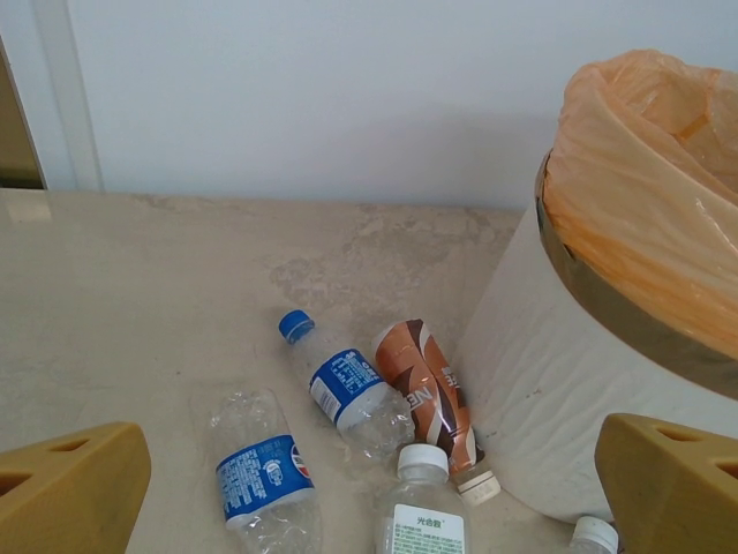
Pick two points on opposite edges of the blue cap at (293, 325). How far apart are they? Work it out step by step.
Real span ≈ 2.9 cm
Opposite edges: (282, 334), (307, 315)
Span in the image = sqrt((307 - 282)^2 + (334 - 315)^2) = 31 px
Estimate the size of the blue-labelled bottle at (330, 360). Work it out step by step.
Real span ≈ 15.7 cm
Opposite edges: (293, 311), (397, 449)
Span in the image = sqrt((397 - 293)^2 + (449 - 311)^2) = 173 px
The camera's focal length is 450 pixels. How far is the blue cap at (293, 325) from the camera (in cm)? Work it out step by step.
Depth = focal length * real span / span in the image = 450 * 2.9 / 31 = 42.1 cm
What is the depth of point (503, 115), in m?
0.62
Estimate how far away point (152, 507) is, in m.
0.32
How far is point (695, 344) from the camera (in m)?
0.22
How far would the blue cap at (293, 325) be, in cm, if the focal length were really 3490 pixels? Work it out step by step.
Depth = focal length * real span / span in the image = 3490 * 2.9 / 31 = 326.5 cm
